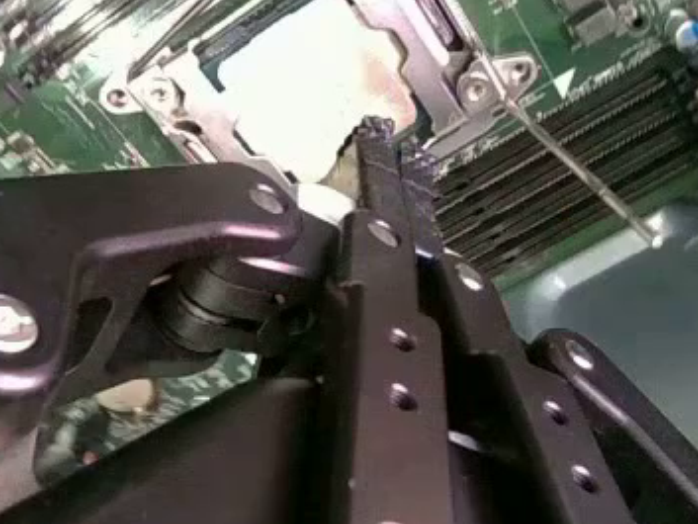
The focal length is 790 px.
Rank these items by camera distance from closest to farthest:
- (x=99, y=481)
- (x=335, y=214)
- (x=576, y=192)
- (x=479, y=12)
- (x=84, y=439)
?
1. (x=99, y=481)
2. (x=335, y=214)
3. (x=479, y=12)
4. (x=576, y=192)
5. (x=84, y=439)

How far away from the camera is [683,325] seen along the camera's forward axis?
0.21 m

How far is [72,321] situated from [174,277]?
0.03m

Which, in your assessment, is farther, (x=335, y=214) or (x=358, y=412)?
(x=335, y=214)

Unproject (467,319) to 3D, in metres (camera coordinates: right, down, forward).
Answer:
(0.017, 0.008, 0.112)

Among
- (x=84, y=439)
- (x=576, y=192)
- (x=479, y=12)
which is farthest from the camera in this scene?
(x=84, y=439)

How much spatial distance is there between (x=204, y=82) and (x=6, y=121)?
0.06 m

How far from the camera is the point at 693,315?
210 mm

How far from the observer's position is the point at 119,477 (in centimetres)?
6.7

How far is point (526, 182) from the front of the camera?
0.23 metres

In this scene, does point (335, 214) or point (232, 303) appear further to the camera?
point (335, 214)

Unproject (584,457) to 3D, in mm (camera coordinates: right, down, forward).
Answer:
(26, 22, 89)

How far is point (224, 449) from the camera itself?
0.07m

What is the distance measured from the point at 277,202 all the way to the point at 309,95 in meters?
0.10

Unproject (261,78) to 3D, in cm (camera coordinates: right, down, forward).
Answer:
(-2.2, -4.7, 20.1)

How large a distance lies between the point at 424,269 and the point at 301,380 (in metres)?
0.04

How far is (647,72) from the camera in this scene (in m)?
0.21

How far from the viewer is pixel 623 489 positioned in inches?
4.18

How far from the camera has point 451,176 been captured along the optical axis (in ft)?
0.75

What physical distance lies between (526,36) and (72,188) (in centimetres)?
14.9

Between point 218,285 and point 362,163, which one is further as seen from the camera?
point 362,163

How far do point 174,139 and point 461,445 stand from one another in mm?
144

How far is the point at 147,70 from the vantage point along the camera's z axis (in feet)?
0.66
